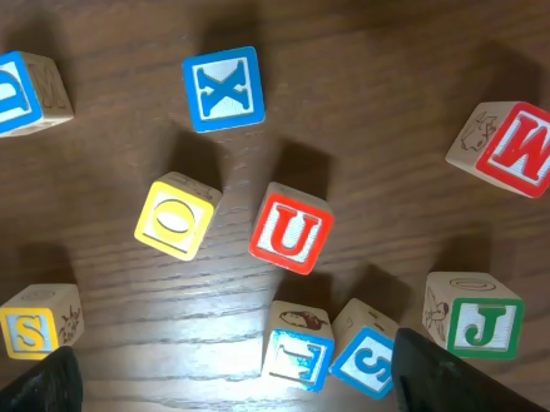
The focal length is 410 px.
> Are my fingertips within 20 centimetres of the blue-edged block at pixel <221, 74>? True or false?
True.
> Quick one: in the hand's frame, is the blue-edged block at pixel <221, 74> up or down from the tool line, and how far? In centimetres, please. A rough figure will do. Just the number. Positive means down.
-6
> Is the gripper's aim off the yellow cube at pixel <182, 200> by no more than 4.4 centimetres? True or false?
True.
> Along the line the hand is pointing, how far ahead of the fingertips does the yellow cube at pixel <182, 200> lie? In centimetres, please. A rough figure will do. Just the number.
10
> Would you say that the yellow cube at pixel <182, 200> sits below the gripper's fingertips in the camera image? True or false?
False.
